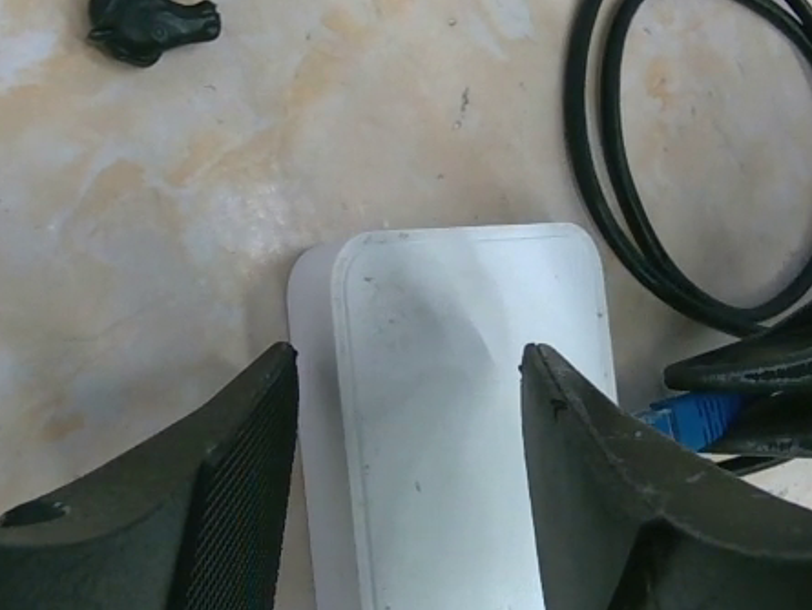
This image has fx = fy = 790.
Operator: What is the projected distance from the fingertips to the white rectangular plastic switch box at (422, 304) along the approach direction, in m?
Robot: 0.013 m
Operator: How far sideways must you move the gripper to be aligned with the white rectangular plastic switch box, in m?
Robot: right 0.002 m
